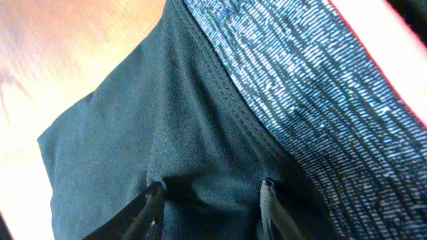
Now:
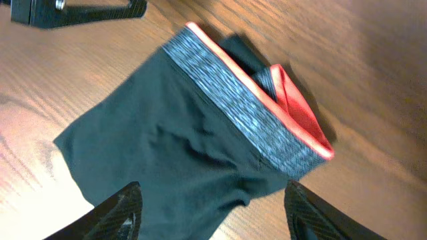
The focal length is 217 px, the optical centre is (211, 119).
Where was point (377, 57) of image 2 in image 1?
out of view
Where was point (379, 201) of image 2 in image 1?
out of view
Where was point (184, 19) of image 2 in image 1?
out of view
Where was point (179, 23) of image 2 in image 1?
out of view
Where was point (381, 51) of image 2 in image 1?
out of view
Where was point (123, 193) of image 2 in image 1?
on the gripper
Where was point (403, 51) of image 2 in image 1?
out of view
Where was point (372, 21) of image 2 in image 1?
out of view
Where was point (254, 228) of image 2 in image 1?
out of view
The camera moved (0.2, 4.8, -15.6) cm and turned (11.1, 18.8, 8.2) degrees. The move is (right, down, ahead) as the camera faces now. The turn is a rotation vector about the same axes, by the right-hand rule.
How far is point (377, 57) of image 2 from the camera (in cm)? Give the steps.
Same point in image 1: out of view, so can't triangulate
Estimated depth ≈ 23.5 cm
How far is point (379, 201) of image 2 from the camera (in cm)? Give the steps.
Same point in image 1: out of view, so can't triangulate
Estimated depth ≈ 23.3 cm
